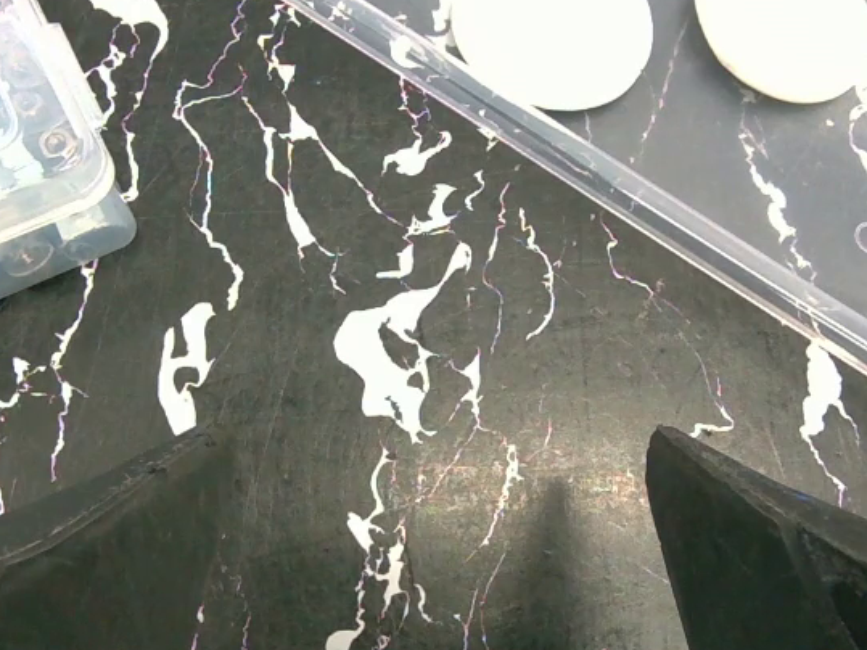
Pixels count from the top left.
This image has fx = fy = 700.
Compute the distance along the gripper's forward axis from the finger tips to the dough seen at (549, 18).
I'd say 14.1 cm.

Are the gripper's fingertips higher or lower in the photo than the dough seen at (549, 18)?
In the photo, the gripper's fingertips appear lower than the dough seen at (549, 18).

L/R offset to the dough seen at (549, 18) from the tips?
3.4 cm right, more or less.

